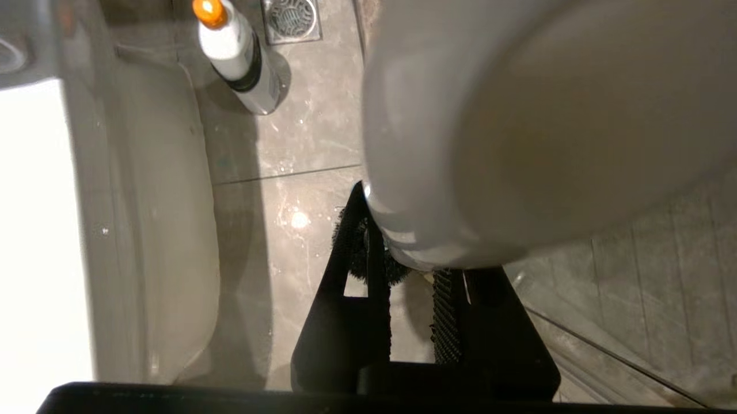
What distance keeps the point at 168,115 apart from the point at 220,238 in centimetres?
22.3

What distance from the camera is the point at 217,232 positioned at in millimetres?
645

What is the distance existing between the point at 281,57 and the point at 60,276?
20.58 inches

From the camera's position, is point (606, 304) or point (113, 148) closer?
point (113, 148)

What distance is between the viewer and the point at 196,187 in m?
0.581

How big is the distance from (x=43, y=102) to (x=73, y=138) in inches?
1.15

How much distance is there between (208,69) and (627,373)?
36.69 inches

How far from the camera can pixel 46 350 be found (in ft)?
0.816

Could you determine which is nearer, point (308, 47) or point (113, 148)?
point (113, 148)

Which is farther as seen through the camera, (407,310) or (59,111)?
(407,310)

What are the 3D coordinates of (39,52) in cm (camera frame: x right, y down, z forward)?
(-21.8, -10.3, 24.2)

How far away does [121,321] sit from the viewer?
0.928 ft

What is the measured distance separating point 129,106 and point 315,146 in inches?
12.81

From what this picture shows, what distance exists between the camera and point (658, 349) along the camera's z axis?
0.669m

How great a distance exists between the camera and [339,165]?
671 mm

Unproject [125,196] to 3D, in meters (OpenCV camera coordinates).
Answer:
(-0.204, -0.009, 0.307)

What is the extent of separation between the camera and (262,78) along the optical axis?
1.749 feet

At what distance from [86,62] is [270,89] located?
1.115 ft

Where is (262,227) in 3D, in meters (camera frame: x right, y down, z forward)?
(-0.190, 0.035, 0.653)

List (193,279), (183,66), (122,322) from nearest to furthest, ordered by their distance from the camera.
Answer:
(122,322)
(193,279)
(183,66)

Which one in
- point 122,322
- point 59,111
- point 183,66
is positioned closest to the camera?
point 59,111

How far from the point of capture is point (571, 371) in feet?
2.197

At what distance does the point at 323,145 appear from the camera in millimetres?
670
